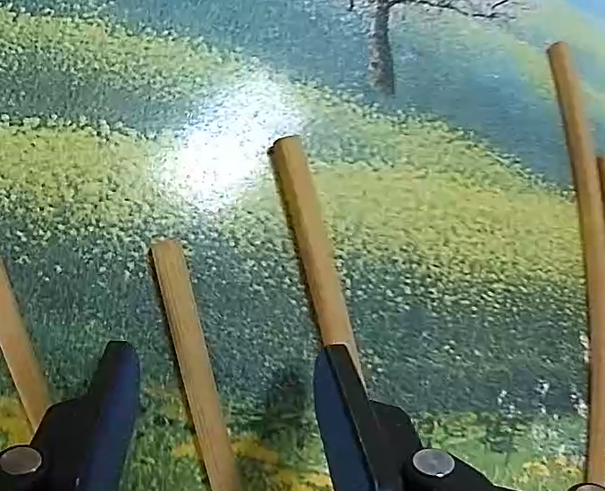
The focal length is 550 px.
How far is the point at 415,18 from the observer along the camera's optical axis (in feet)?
0.536

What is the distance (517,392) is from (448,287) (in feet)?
0.144

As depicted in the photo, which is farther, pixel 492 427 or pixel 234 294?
pixel 492 427

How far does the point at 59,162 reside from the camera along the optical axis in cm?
12.5

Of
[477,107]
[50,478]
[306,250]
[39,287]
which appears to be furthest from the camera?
[477,107]

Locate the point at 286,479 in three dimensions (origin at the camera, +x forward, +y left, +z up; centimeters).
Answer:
(13.6, 0.3, -6.2)

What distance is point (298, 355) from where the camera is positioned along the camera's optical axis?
140 mm

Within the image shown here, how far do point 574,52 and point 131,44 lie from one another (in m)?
0.163

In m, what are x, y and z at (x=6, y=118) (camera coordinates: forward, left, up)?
(0.122, 0.074, 0.032)

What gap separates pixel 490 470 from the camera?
156 millimetres

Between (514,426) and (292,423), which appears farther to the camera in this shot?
(514,426)

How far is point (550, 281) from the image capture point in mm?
170

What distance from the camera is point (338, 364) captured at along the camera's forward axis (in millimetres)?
106

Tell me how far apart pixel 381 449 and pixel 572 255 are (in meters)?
0.124

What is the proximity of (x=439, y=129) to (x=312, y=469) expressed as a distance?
104 mm

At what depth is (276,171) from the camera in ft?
0.466

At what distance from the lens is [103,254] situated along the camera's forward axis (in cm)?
12.7

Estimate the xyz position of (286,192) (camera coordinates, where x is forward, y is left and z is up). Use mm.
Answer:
(142, 4, 14)

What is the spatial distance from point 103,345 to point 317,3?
113 millimetres

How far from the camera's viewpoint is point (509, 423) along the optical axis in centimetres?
16.0

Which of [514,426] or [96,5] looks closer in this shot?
[96,5]

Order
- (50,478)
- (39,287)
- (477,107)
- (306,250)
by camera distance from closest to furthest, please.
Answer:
(50,478) < (39,287) < (306,250) < (477,107)

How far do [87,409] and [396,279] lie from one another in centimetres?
9.0
